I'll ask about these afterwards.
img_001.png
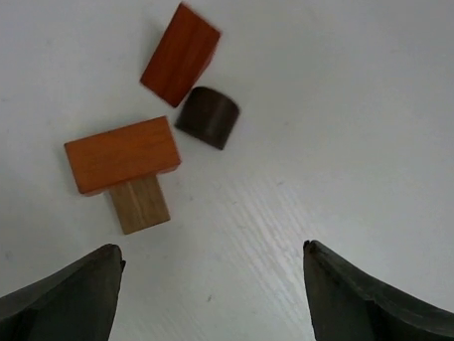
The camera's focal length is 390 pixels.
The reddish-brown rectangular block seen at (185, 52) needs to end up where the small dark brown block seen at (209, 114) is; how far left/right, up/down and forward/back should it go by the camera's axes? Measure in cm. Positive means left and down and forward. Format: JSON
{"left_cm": -1.4, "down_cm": 3.5, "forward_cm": 1.0}

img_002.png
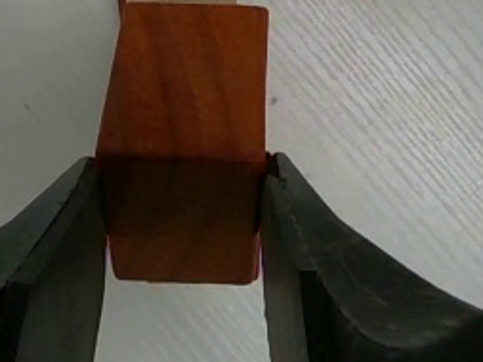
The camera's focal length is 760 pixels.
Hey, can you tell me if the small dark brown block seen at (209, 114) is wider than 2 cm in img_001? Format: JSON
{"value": true}

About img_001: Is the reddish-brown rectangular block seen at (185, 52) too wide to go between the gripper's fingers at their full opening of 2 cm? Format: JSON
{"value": true}

